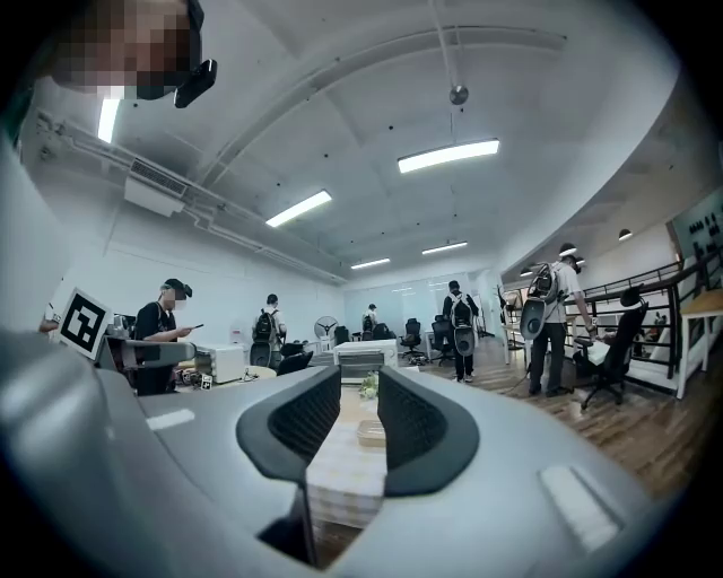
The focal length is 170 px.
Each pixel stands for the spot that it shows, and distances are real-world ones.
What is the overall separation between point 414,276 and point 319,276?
310.6 cm

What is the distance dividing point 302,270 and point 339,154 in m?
3.353

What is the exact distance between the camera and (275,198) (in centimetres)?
301.8

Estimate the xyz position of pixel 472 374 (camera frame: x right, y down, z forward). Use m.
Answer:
(2.007, 1.609, 2.463)

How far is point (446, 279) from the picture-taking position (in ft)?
16.178

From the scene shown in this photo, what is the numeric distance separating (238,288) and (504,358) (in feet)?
18.546

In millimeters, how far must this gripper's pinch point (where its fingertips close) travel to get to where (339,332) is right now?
5786

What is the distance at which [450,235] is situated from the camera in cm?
480.8

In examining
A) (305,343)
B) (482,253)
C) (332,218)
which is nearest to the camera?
(305,343)

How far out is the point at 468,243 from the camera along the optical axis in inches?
188.81

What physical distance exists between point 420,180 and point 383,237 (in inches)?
91.22

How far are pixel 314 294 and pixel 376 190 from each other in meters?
3.451

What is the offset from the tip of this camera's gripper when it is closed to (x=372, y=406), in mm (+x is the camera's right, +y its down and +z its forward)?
(75, 559, 624)

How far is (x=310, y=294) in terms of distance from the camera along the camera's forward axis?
4.987 metres

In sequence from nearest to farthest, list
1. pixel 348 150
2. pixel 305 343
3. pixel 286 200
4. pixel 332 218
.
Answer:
pixel 305 343 < pixel 348 150 < pixel 286 200 < pixel 332 218

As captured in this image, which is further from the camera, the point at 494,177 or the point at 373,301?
the point at 373,301

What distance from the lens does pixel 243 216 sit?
277.9cm

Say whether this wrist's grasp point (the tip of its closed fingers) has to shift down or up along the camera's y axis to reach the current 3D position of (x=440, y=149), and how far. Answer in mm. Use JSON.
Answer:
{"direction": "up", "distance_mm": 1458}

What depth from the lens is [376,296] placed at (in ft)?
18.642

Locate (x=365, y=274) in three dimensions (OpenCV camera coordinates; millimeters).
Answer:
(247, -281, 6019)

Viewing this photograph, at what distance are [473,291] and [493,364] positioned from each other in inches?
116.45

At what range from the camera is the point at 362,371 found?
1.054 meters

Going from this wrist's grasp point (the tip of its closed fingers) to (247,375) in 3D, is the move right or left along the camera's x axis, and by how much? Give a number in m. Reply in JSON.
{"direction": "left", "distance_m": 0.919}

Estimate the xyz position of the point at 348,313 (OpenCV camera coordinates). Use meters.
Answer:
(-0.351, 1.076, 5.949)

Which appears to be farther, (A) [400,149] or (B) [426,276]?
(B) [426,276]

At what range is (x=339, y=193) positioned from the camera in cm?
318.2

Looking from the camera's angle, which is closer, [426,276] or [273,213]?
[273,213]
